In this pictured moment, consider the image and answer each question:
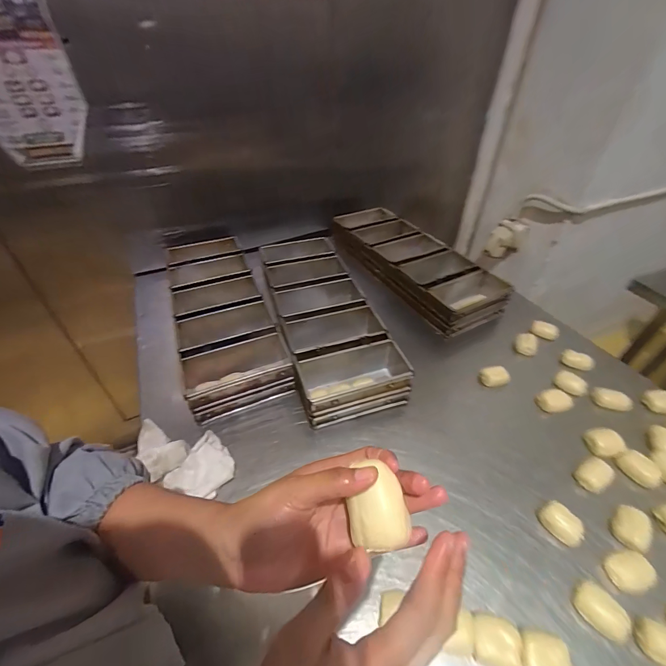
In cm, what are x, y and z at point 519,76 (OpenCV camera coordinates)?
(60.0, -82.3, 106.0)

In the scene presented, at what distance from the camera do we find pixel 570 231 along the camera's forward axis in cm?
114.0

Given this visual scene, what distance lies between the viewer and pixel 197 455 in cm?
55.1

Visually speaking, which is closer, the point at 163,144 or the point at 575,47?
the point at 163,144

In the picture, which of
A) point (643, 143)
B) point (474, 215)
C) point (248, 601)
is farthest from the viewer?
point (474, 215)

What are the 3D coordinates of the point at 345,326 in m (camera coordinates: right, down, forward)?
(0.030, -0.015, 0.769)

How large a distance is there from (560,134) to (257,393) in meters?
1.33

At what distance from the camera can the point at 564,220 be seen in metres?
1.10

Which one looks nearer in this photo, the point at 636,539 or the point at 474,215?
the point at 636,539

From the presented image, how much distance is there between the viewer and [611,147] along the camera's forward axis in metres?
1.11

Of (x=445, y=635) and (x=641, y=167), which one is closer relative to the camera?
(x=445, y=635)

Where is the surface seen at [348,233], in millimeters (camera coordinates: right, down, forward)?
(52, -333, 1105)

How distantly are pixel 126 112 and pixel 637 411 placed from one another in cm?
128.0

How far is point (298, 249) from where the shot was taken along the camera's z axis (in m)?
1.01

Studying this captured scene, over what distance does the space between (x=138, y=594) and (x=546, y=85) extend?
5.021 ft

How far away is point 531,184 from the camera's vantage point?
1.27 meters

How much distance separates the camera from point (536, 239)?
1.20 meters

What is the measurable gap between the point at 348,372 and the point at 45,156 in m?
0.86

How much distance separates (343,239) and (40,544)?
1.05 metres

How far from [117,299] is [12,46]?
660 millimetres

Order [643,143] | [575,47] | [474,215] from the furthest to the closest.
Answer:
[474,215] → [643,143] → [575,47]

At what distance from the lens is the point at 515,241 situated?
125.8cm

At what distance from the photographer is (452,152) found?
1.49 meters
